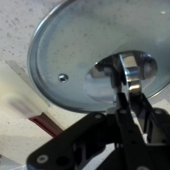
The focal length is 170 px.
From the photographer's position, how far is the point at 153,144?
0.093 m

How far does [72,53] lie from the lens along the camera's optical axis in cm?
17.3

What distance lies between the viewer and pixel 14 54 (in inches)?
6.72

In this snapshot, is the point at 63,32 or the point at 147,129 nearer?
the point at 147,129

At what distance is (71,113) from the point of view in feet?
0.856

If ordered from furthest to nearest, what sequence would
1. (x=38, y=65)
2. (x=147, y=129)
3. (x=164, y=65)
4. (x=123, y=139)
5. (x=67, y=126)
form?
(x=67, y=126)
(x=164, y=65)
(x=38, y=65)
(x=147, y=129)
(x=123, y=139)

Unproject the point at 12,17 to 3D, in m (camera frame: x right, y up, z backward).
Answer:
(-0.058, 0.054, -0.144)

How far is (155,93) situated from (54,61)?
0.141 meters

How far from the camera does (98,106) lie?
237 millimetres

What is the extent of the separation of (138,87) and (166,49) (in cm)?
6.6

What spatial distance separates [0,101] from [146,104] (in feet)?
0.565

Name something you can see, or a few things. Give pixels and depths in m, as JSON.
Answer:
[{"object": "red-handled spatula", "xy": [45, 123], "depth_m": 0.261}]

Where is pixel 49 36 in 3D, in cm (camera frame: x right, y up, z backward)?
(-3.2, 4.3, -15.7)

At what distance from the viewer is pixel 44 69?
0.183m

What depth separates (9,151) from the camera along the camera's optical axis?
0.331 metres

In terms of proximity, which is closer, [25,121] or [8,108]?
[8,108]

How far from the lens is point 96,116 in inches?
4.68

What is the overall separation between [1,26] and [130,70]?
11.5 centimetres
